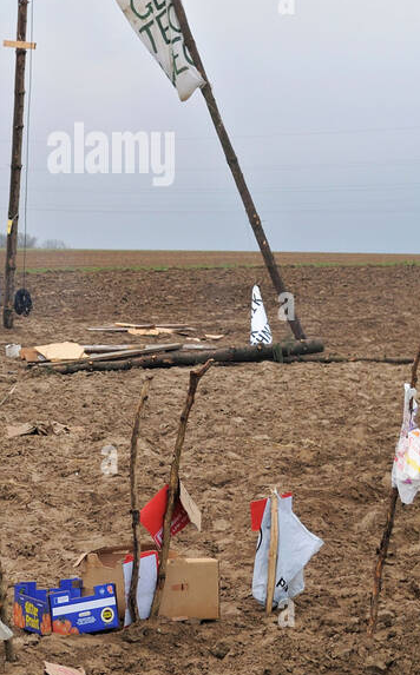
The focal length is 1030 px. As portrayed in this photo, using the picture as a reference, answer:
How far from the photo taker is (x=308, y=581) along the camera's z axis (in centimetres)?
644

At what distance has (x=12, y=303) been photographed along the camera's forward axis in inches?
666

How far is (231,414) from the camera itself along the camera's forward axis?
11.0 m

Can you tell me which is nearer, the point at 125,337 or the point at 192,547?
the point at 192,547

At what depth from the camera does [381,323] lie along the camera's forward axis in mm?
19803

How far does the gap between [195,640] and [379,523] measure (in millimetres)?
2390

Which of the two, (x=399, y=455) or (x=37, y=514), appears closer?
(x=399, y=455)

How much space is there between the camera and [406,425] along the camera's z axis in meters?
5.26

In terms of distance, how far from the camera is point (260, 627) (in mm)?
5684

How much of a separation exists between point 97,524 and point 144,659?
2.22m

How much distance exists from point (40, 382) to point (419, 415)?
15.8ft

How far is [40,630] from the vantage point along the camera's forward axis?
5.40m

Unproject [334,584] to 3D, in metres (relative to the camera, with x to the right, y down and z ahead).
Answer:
(0.71, 1.43, 6.39)

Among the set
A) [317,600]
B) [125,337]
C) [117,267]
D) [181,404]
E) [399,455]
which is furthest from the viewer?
[117,267]

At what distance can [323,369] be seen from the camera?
46.5ft

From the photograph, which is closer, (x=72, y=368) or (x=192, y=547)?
(x=192, y=547)

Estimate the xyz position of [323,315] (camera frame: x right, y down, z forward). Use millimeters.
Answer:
(2263, -483, 21211)

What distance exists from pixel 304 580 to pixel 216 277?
2236 centimetres

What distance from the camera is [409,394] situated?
5.21 m

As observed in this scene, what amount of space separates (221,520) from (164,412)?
3.47 meters

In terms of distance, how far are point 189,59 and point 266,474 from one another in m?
8.51

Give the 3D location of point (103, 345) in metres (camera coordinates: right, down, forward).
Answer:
(-1.54, 0.11, 14.92)

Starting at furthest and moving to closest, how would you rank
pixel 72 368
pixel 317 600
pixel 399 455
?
1. pixel 72 368
2. pixel 317 600
3. pixel 399 455
